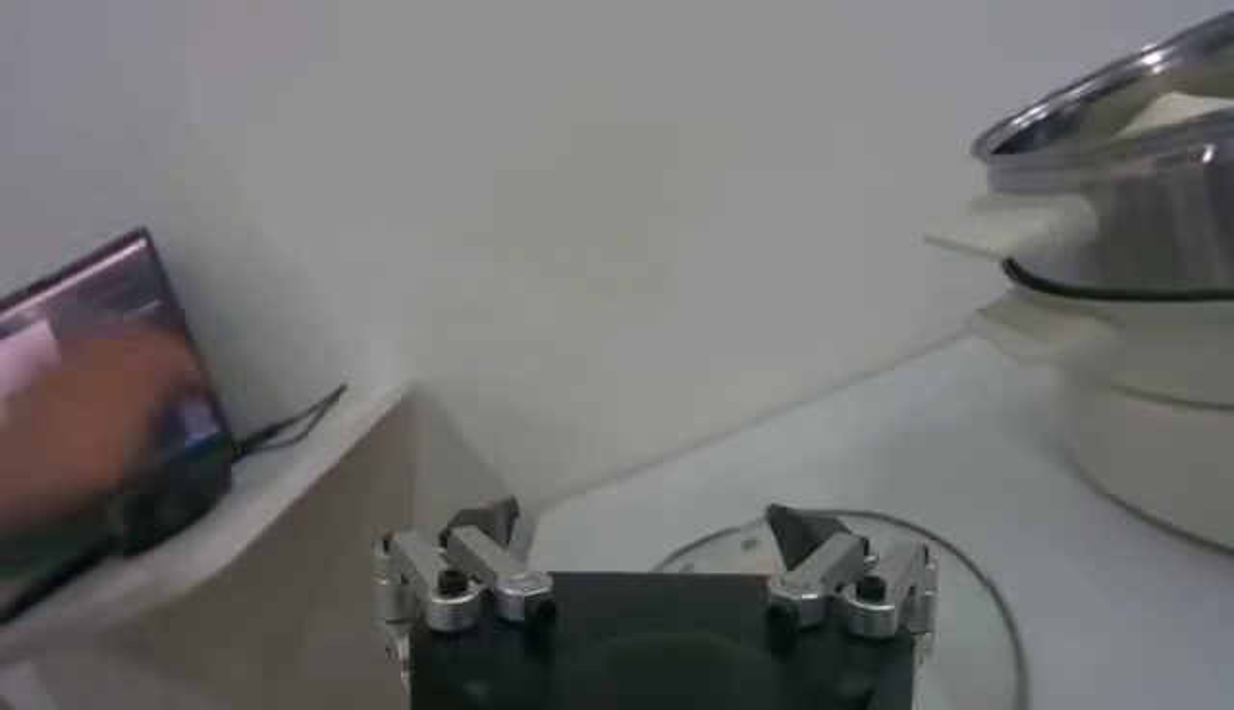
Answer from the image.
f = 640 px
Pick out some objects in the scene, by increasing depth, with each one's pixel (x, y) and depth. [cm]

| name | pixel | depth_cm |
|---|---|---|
| white electric steamer pot | [1107, 211] | 27.3 |
| black monitor | [124, 282] | 62.2 |

